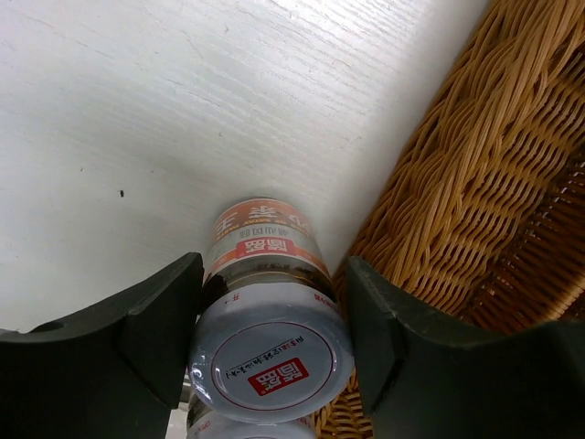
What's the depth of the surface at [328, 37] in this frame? Its depth is about 17.3 centimeters.
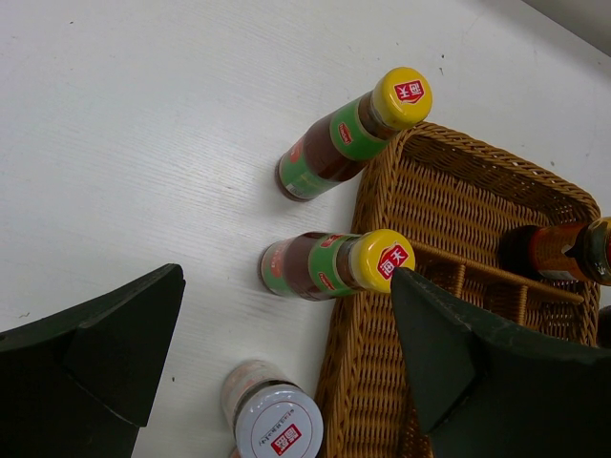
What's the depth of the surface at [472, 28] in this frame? Its depth is about 48.6 centimeters.
